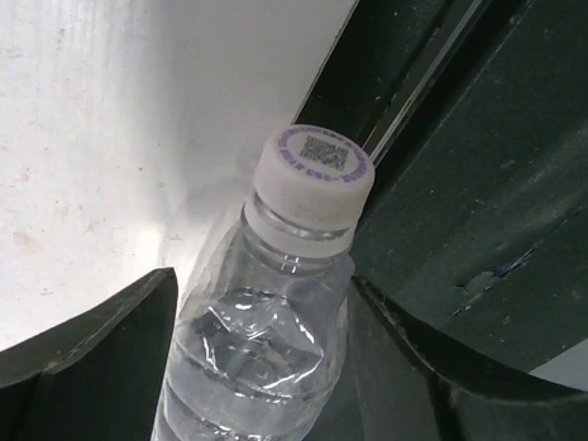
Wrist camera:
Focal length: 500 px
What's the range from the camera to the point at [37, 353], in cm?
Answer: 8.4 cm
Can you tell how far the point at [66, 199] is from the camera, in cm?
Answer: 15.3 cm
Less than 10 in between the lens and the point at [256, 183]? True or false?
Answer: True
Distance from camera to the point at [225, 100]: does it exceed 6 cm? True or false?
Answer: True
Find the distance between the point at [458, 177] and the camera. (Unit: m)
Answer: 0.152 m
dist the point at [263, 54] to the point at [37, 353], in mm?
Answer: 81 mm
